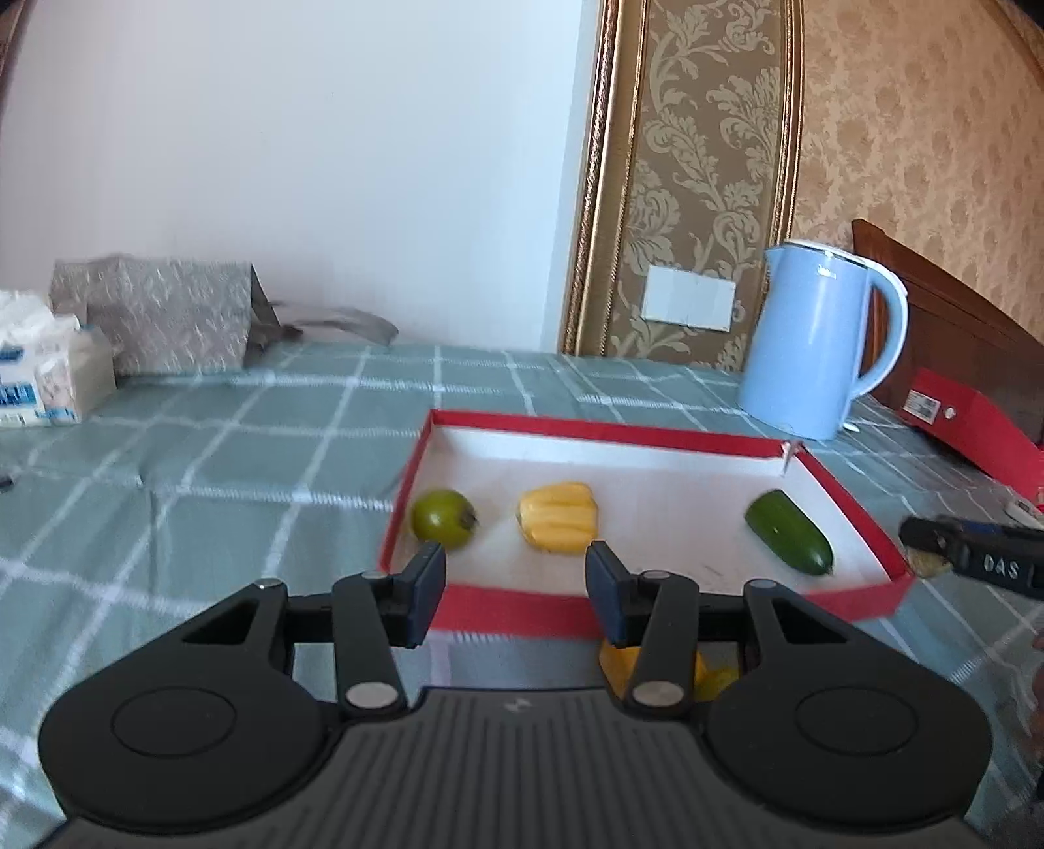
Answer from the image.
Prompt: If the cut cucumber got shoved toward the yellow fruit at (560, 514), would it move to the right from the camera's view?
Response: No

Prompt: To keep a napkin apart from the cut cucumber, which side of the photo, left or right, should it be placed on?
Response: Left

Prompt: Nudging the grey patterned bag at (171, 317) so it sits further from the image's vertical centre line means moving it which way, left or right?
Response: Left

